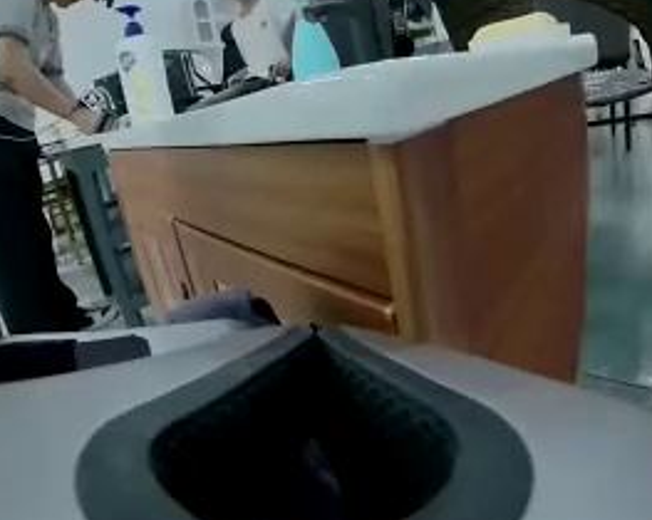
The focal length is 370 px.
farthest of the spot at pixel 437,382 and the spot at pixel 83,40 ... spot at pixel 83,40
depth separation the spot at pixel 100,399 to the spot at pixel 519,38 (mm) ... 240
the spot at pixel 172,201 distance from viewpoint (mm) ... 348
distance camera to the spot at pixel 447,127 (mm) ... 148
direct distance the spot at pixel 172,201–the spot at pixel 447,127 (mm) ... 285
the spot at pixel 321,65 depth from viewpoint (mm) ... 554
